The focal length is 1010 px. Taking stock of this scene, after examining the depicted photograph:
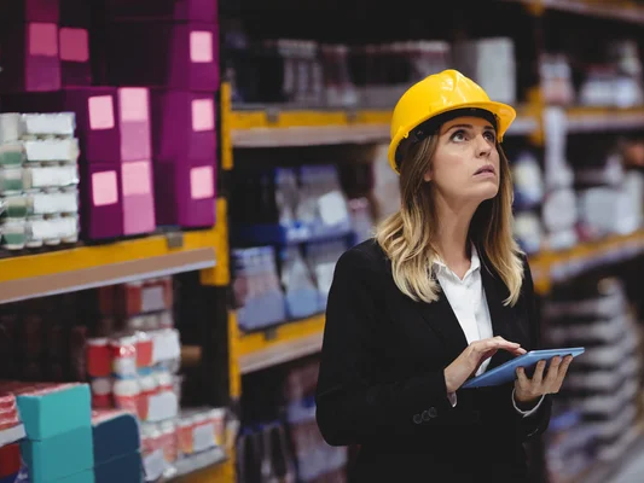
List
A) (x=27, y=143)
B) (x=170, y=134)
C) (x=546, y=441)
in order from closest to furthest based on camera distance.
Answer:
(x=27, y=143) < (x=170, y=134) < (x=546, y=441)

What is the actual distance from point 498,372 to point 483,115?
60cm

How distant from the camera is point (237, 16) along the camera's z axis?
3.96m

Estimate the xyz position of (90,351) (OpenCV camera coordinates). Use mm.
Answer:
(-614, 293, 2680)

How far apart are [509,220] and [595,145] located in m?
4.51

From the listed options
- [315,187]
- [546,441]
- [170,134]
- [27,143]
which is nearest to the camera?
[27,143]

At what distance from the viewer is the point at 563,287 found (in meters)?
6.34

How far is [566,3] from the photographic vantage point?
17.0 ft

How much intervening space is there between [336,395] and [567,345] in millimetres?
4003

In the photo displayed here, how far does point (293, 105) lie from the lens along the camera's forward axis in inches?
132

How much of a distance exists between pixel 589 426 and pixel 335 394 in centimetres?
400

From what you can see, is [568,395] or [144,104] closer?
[144,104]

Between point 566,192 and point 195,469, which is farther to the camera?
point 566,192

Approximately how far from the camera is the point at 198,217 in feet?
9.37

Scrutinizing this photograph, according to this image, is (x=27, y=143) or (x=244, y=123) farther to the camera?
(x=244, y=123)

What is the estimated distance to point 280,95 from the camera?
3565mm

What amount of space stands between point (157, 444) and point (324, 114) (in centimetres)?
132

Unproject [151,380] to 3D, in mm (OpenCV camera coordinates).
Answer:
(-463, 380, 2754)

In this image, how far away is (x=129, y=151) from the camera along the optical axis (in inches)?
102

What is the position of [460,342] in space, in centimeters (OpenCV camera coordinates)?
(29, 21, 215)

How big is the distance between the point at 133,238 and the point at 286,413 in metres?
1.19

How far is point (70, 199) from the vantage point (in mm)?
2393

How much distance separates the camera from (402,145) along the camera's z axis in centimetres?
231
